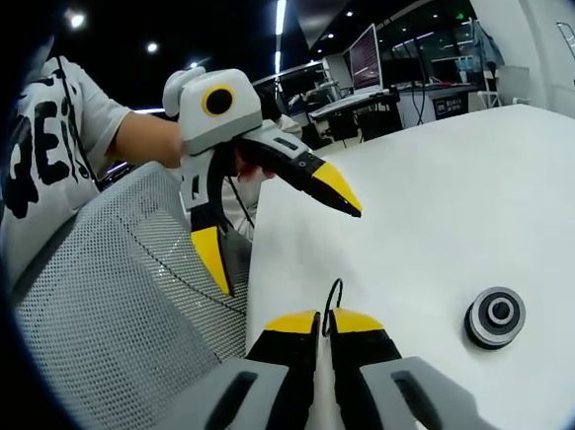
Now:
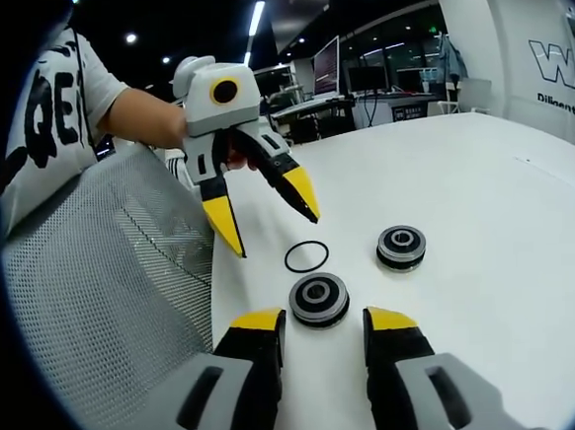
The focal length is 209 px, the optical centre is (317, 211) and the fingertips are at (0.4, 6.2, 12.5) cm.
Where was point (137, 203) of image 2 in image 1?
[152, 232]
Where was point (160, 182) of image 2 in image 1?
[176, 205]
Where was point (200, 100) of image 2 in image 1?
[192, 115]
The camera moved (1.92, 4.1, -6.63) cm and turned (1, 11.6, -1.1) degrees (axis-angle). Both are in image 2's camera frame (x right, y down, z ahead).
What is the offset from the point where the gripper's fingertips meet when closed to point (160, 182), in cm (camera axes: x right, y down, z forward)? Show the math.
Match in image 1: (176, 205)
Lens distortion: too large to triangulate
Depth ≈ 22.7 cm
Right of the camera ≈ -21.7 cm
Down from the camera ≈ -3.9 cm
From the fingertips = (right, down, depth) - fingertips = (-21.7, -3.9, 22.7) - (0.4, 6.2, 12.5) = (-22.1, -10.1, 10.2) cm
Between the fingers? no
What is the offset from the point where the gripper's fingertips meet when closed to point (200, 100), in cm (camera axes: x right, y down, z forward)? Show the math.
Match in image 1: (192, 115)
Lens distortion: too large to triangulate
Depth ≈ 14.1 cm
Right of the camera ≈ -10.2 cm
Down from the camera ≈ -9.6 cm
From the fingertips = (right, down, depth) - fingertips = (-10.2, -9.6, 14.1) - (0.4, 6.2, 12.5) = (-10.6, -15.8, 1.6) cm
Between the fingers? no
